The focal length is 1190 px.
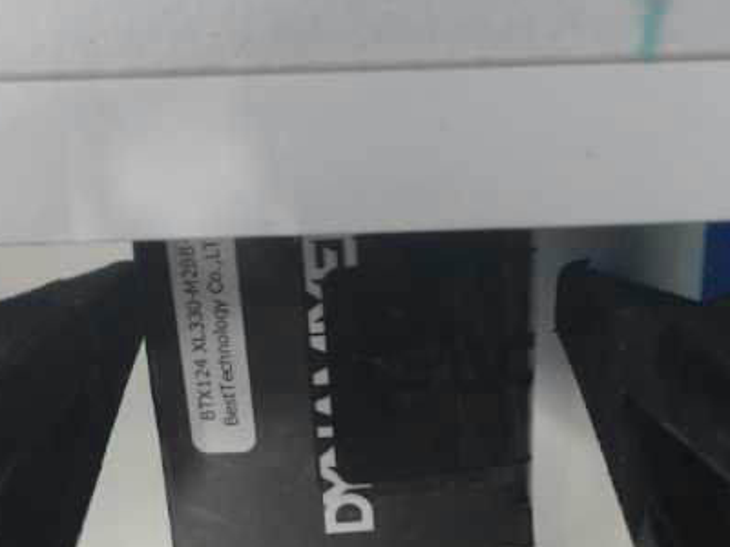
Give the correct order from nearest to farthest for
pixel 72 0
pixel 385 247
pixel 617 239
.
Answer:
1. pixel 72 0
2. pixel 385 247
3. pixel 617 239

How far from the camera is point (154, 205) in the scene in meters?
0.105

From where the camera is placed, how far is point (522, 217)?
0.105 meters

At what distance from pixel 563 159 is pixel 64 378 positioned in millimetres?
56

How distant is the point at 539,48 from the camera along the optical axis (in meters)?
0.100

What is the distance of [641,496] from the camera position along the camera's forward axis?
13.6 centimetres

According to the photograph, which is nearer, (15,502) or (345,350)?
(15,502)

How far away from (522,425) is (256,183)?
0.193 ft

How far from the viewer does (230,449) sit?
14.7cm

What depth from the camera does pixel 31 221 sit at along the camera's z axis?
0.343 feet

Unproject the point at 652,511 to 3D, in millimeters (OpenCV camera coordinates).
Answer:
(32, 27, 133)

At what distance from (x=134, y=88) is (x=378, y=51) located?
0.021m

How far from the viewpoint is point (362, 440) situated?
0.480 feet

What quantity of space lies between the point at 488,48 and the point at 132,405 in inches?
4.72

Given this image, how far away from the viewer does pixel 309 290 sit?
0.139 meters

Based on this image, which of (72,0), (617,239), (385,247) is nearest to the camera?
(72,0)

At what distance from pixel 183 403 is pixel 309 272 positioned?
0.93 inches

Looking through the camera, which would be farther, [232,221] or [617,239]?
[617,239]

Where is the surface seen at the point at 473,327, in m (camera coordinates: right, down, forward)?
(0.013, 0.006, 0.141)

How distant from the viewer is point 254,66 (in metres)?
0.101

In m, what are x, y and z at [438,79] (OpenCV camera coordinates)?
(0.006, -0.017, 0.101)

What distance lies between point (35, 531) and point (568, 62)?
0.238 feet

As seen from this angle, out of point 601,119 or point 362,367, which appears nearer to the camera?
point 601,119
